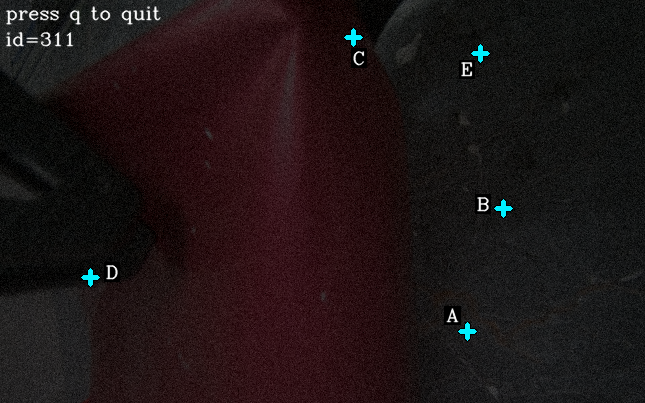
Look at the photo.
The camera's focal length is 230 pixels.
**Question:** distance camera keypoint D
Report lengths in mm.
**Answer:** approximately 62 mm

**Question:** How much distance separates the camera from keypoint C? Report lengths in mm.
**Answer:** approximately 47 mm

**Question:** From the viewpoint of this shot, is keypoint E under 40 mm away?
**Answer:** no

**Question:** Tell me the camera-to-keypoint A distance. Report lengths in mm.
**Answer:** approximately 98 mm

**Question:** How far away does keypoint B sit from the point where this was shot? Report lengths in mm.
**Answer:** approximately 89 mm

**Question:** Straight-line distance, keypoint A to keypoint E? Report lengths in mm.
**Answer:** approximately 108 mm

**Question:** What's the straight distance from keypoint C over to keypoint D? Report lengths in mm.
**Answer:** approximately 88 mm

